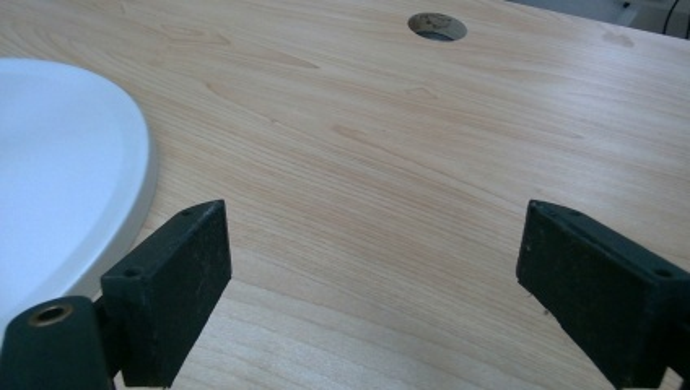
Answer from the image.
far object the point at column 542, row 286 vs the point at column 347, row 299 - The point at column 347, row 299.
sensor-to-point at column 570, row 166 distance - 19.8 cm.
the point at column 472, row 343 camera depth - 13.4 cm.
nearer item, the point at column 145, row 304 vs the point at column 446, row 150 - The point at column 145, row 304.
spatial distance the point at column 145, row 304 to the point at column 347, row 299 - 9.2 cm.
